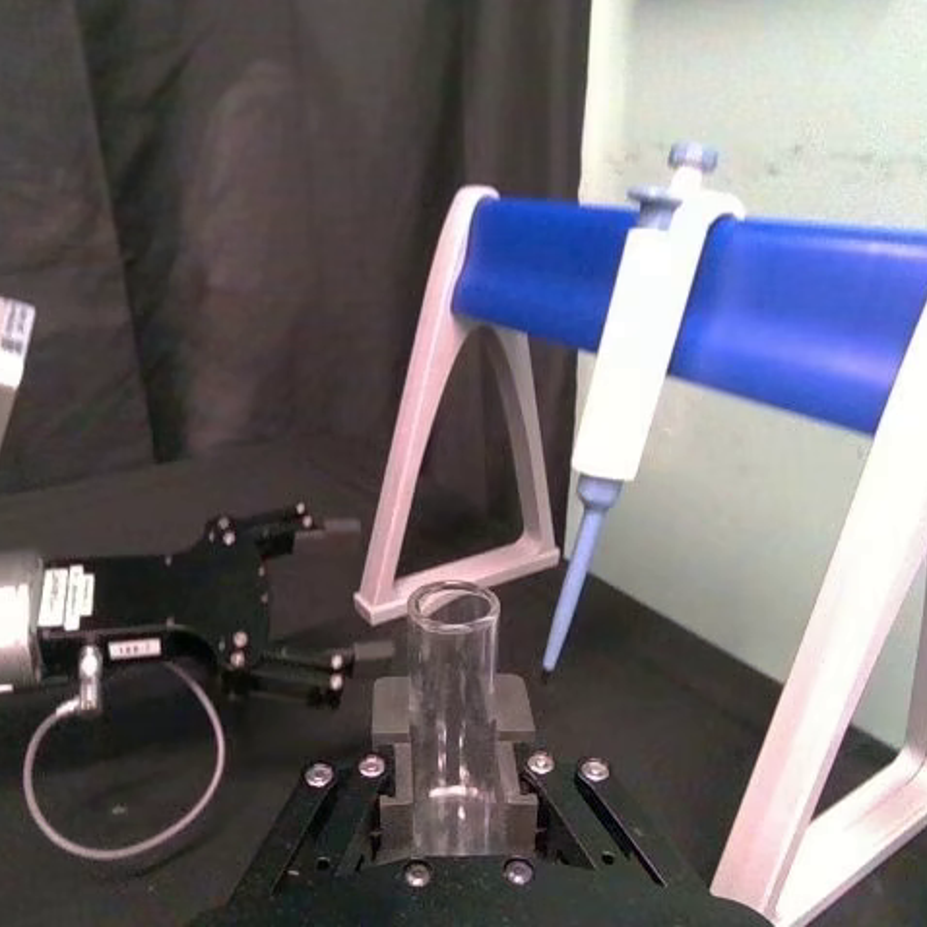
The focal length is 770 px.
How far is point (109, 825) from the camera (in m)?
0.361
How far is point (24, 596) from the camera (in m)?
0.310
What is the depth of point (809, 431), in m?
0.709
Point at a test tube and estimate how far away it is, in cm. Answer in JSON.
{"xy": [454, 615], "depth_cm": 14.4}
